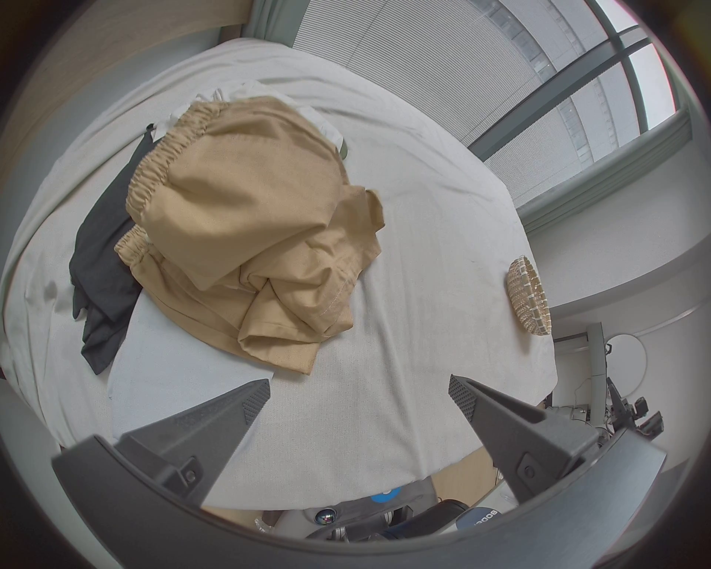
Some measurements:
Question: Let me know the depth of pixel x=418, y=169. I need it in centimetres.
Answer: 47.4 centimeters

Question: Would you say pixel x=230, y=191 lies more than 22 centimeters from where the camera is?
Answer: No

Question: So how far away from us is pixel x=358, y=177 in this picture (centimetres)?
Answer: 35.0 centimeters

